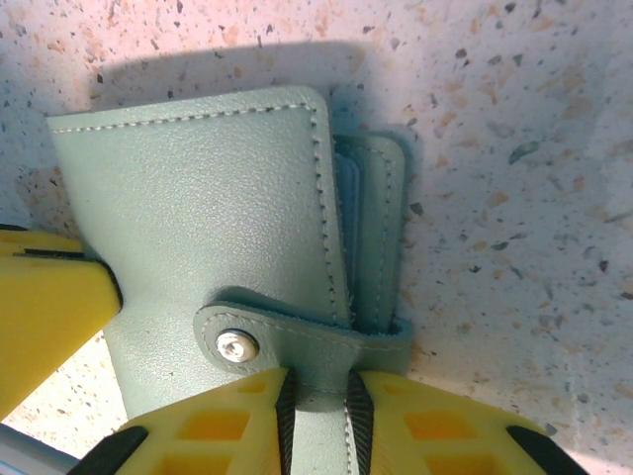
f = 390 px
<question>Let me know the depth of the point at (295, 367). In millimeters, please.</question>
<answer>88mm</answer>
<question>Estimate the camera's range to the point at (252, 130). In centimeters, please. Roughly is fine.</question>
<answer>7cm</answer>
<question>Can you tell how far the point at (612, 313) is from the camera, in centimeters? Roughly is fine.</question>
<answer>7cm</answer>
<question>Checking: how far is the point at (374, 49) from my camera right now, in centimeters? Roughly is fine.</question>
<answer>7cm</answer>
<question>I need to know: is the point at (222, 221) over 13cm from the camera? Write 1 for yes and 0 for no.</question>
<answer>0</answer>
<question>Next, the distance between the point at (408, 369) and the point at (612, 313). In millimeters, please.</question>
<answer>43mm</answer>
